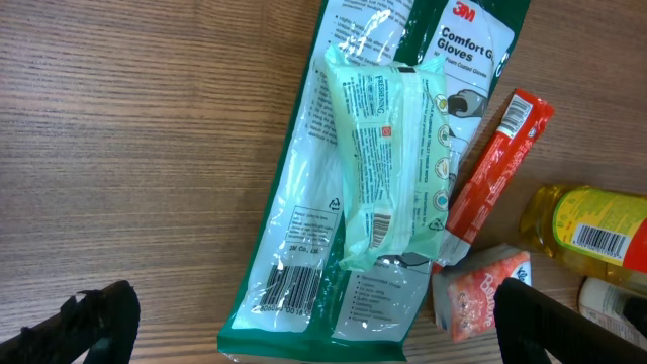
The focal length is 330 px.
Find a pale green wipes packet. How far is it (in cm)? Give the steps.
Location: (389, 100)
Endpoints: (385, 65), (397, 254)
Apparent size = sqrt((397 - 385)^2 + (254 - 65)^2) = 189 px
Physical size: about 11.1 cm
Depth = focal length * physical size / apparent size = 330 * 11.1 / 189 = 19.4 cm
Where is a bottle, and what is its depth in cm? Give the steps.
Location: (582, 222)
Endpoints: (580, 273), (596, 189)
Apparent size = sqrt((596 - 580)^2 + (273 - 189)^2) = 86 px
Physical size: about 6.3 cm
Depth = focal length * physical size / apparent size = 330 * 6.3 / 86 = 24.2 cm
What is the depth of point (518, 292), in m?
0.08
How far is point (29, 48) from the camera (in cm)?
16.4
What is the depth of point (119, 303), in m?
0.08
